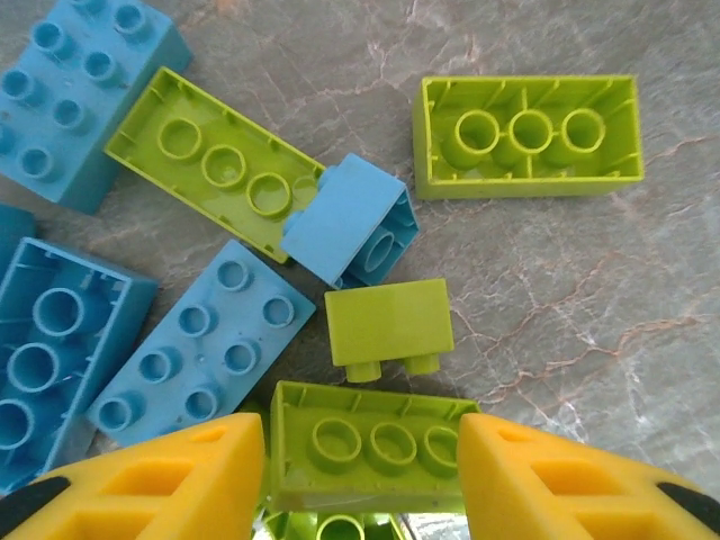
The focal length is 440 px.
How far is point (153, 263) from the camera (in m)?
0.143
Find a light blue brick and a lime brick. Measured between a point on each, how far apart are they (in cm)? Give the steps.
Light blue brick: at (358, 225), depth: about 11.3 cm
Lime brick: at (491, 135), depth: about 13.0 cm
Offset in the image plane: about 4.8 cm
Depth offset = 13.0 - 11.3 = 1.7 cm
Distance = sqrt(offset in the image plane^2 + depth offset^2) = sqrt(4.8^2 + 1.7^2) = 5.1 cm
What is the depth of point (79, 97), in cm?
12.6
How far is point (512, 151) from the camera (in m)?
0.130
